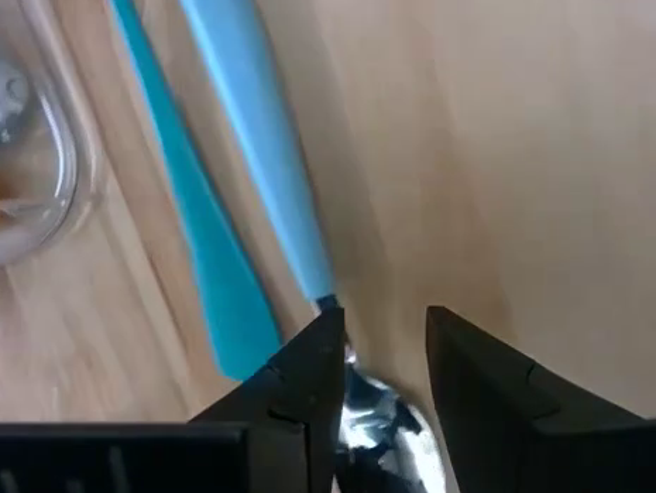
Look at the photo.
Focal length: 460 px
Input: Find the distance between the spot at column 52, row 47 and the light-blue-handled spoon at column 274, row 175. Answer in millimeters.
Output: ~70 millimeters
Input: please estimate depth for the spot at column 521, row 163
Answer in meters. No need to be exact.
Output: ~0.11 meters
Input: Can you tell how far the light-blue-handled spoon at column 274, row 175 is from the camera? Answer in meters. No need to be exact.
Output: ~0.12 meters
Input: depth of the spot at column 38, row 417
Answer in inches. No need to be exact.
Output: ~6 inches
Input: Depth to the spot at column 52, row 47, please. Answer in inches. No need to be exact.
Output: ~5 inches
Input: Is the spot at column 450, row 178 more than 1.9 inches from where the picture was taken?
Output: yes
